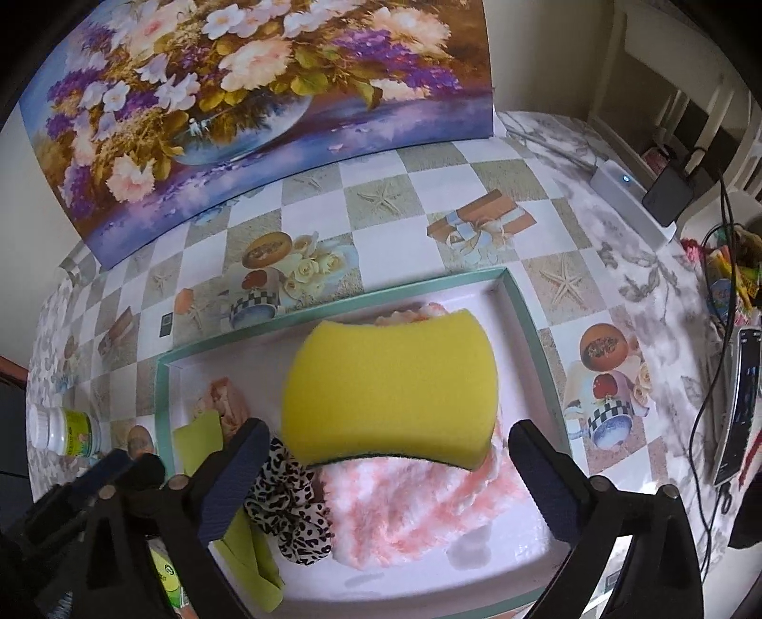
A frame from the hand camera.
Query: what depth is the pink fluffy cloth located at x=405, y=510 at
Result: 0.146 meters.
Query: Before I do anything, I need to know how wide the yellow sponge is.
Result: 0.063 meters.
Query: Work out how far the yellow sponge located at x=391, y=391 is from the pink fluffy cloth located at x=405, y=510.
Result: 0.078 meters.
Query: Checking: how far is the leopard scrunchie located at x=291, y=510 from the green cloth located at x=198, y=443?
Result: 0.079 meters.
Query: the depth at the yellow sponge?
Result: 0.127 meters.
